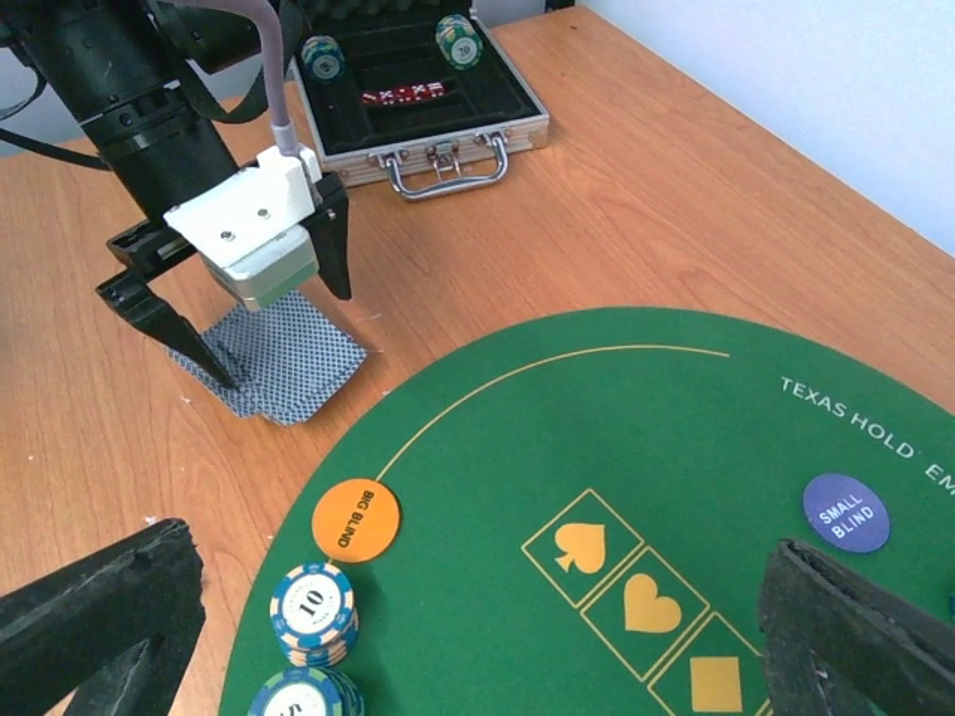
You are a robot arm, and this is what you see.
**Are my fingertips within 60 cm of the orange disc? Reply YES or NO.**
YES

